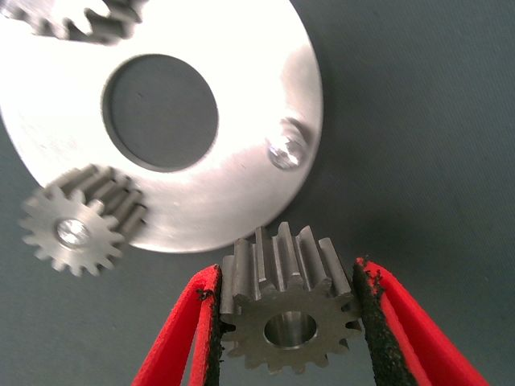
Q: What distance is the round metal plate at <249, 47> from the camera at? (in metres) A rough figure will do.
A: 0.12 metres.
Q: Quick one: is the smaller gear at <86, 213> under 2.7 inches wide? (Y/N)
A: Y.
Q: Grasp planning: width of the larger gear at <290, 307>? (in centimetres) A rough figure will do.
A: 3 centimetres.
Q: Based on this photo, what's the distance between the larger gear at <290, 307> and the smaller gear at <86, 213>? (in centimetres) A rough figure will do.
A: 9 centimetres.
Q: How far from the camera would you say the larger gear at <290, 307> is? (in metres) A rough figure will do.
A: 0.08 metres.
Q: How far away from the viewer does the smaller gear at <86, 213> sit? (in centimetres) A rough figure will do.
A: 12 centimetres.
